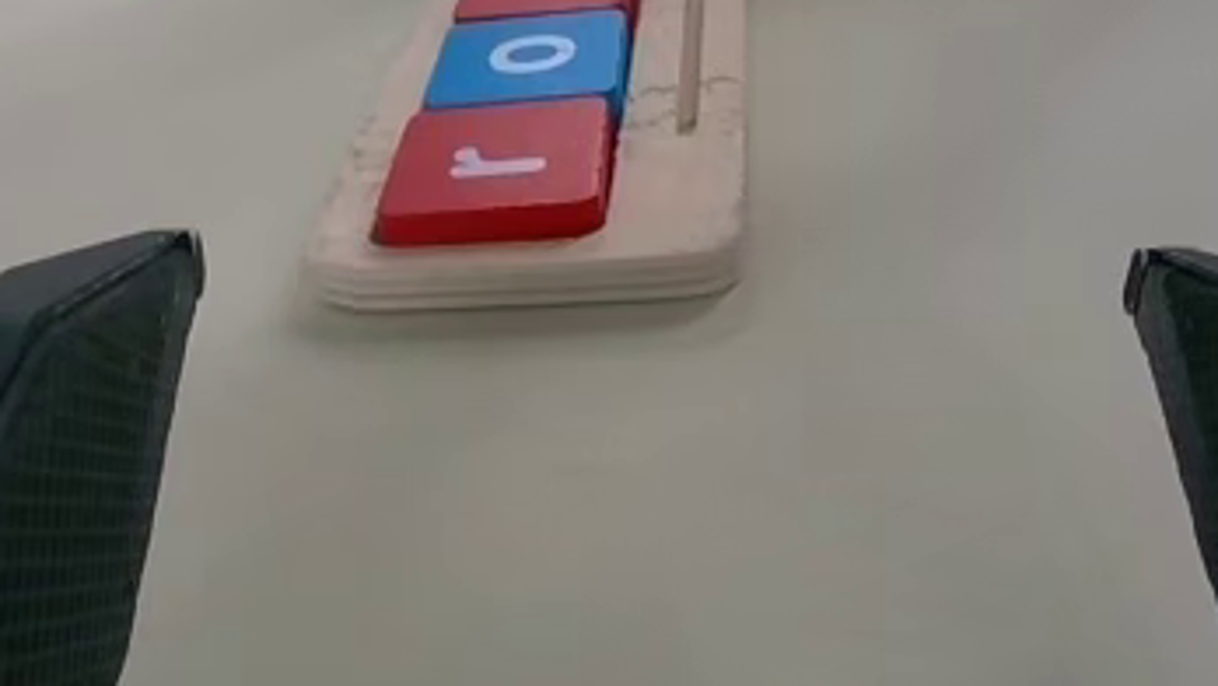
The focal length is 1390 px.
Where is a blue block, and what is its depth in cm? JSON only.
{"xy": [512, 61], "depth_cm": 22.5}
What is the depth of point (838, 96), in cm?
23.1
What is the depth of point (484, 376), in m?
0.180
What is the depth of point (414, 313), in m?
0.194
